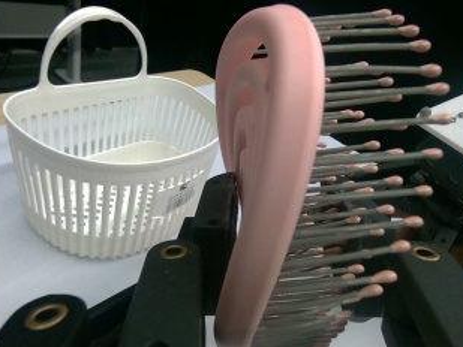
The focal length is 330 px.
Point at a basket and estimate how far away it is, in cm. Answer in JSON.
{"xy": [114, 145], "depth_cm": 31.8}
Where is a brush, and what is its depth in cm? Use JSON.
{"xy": [288, 100], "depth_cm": 5.1}
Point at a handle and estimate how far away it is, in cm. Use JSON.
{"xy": [87, 14], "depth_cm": 22.5}
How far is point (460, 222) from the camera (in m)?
0.210
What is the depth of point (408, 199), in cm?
24.0
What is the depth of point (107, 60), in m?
2.060
